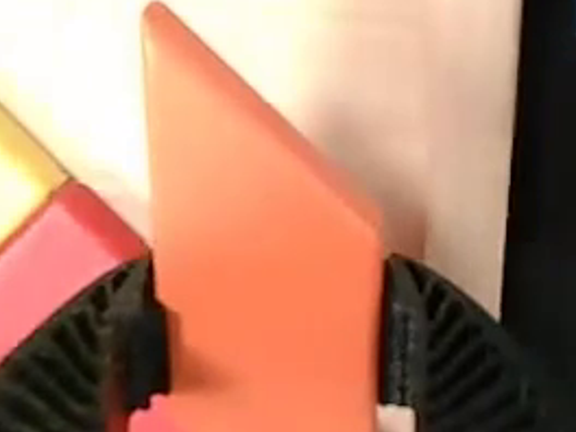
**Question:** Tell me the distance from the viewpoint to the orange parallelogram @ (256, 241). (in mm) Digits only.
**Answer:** 116

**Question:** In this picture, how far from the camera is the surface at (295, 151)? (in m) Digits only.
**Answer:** 0.111

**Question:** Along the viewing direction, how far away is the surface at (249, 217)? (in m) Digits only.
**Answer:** 0.115

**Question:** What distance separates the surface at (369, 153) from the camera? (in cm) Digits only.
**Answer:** 13.7

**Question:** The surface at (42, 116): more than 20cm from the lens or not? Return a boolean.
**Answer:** false

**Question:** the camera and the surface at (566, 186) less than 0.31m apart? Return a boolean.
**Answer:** true

